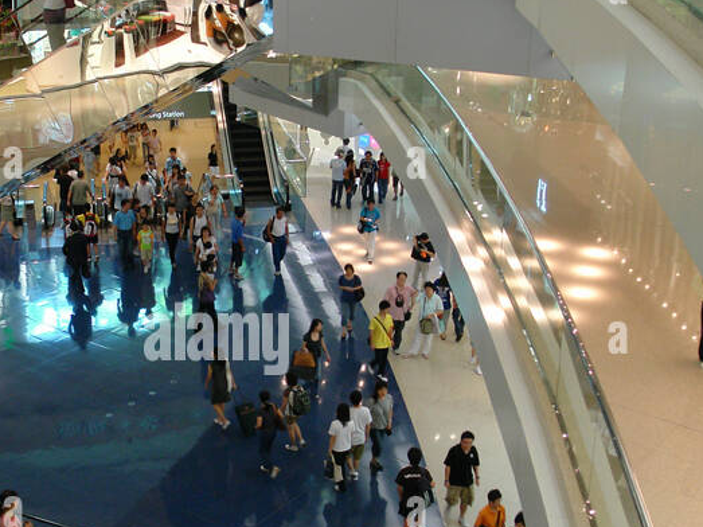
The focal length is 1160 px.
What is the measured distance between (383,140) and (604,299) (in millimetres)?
4731

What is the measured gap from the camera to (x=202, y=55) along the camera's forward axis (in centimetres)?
1285

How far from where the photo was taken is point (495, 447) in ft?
46.6

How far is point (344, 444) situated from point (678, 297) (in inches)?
167

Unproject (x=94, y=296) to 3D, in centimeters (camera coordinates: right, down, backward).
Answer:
(-428, 54, -1903)

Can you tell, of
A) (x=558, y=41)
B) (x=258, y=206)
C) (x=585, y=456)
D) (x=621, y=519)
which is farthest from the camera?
(x=258, y=206)

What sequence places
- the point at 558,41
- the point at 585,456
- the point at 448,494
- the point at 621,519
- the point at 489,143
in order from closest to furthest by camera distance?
the point at 621,519
the point at 585,456
the point at 558,41
the point at 448,494
the point at 489,143

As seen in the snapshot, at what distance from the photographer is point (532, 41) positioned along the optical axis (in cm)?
1006

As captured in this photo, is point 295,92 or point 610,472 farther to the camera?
point 295,92

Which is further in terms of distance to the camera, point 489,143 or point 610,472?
point 489,143

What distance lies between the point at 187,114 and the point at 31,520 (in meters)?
19.8

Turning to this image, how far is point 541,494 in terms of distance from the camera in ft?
24.4

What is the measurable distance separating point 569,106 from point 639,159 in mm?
11087

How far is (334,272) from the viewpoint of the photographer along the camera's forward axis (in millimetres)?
20225

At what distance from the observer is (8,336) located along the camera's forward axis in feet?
57.5

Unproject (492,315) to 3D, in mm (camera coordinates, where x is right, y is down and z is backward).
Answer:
(1136, 438, -9652)

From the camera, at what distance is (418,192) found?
13.0 m

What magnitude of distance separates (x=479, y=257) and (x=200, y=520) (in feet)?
15.5

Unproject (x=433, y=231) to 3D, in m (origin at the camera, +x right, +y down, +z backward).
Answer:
(0.82, -0.30, -12.23)

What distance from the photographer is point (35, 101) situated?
12.9 m

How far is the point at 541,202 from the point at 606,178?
4.87 feet

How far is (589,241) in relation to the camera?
11.9 meters
